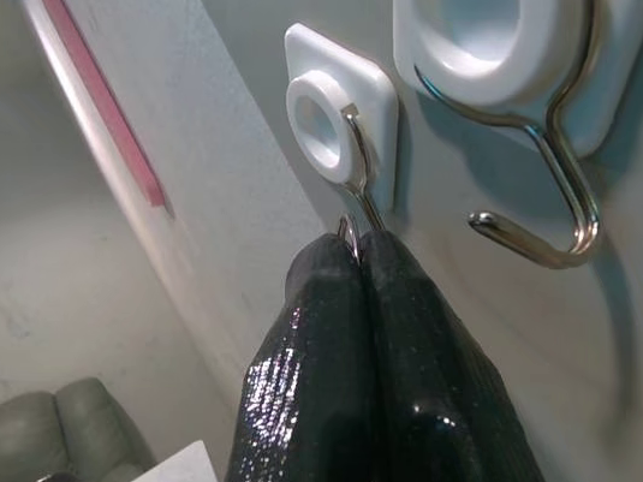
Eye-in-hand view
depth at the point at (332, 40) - 0.12 m.
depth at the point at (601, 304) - 0.08 m.
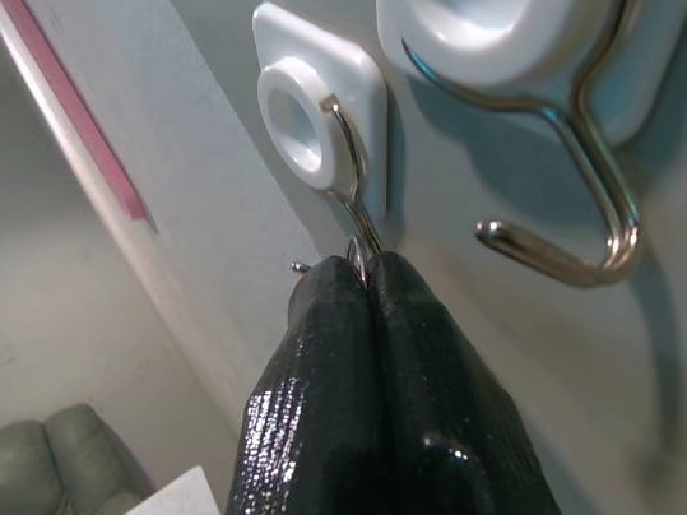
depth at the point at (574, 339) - 0.09 m.
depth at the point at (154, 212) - 0.54 m.
